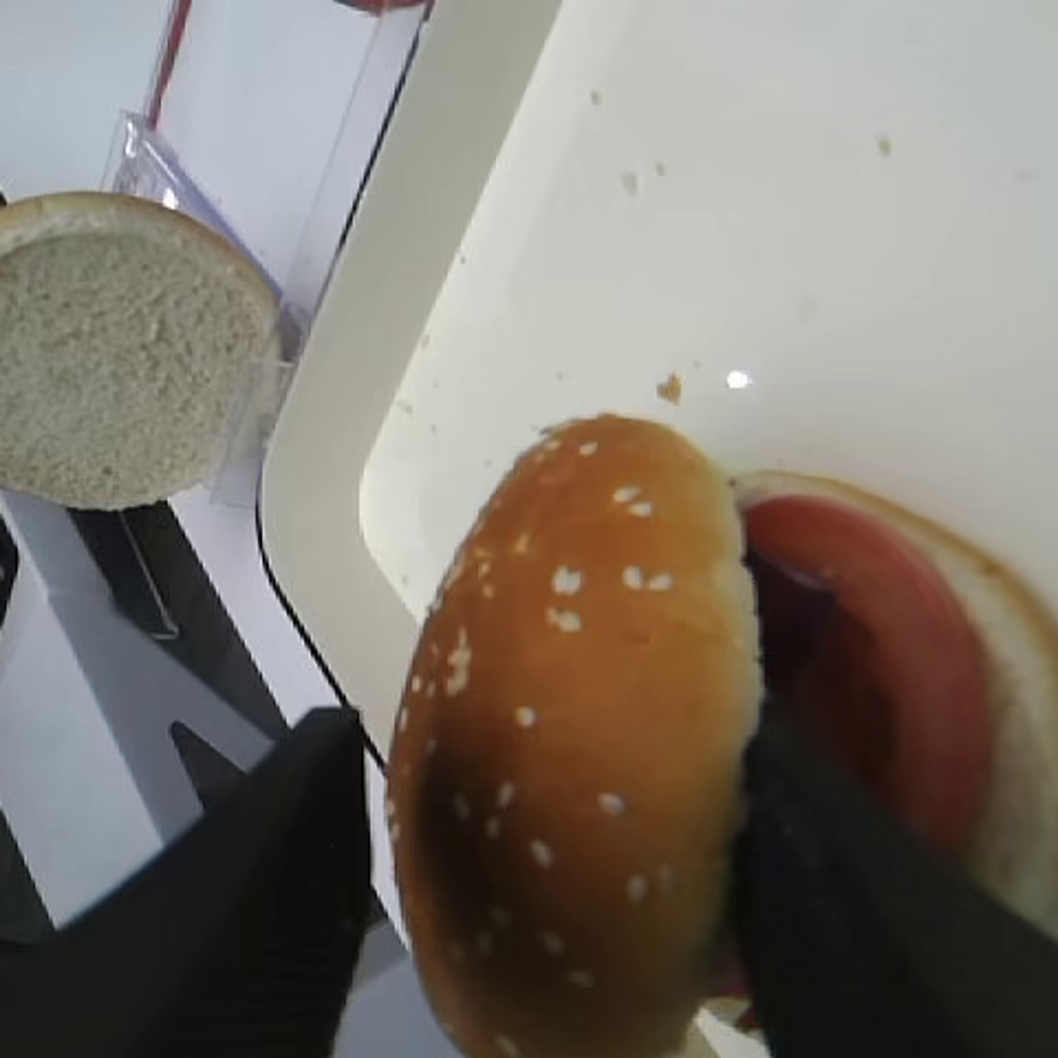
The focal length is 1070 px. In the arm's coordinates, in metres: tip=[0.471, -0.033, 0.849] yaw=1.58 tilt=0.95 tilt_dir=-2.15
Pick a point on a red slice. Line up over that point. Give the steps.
Red slice: pixel (878, 660)
Where the gripper would land: (548, 793)
Gap right in the image ~ 0.011 m
Gap up in the image ~ 0.013 m
Image right, in the arm's axes = (cos(yaw), sin(yaw)) = (cos(1.58), sin(1.58)) = (-0.009, 1.000)
Image up, in the arm's axes = (-sin(yaw), cos(yaw)) = (-1.000, -0.009)
Move = gap right * image right + gap up * image up = 0.011 * (-0.009, 1.000) + 0.013 * (-1.000, -0.009) = (-0.013, 0.011) m
New position = tip + move = (0.471, -0.033) + (-0.013, 0.011) = (0.458, -0.022) m
Distance to move = sqrt((-0.013)**2 + 0.011**2) = 0.017 m
Lined up before moving (within 0.02 m)? 0.017 < 0.02, so yes
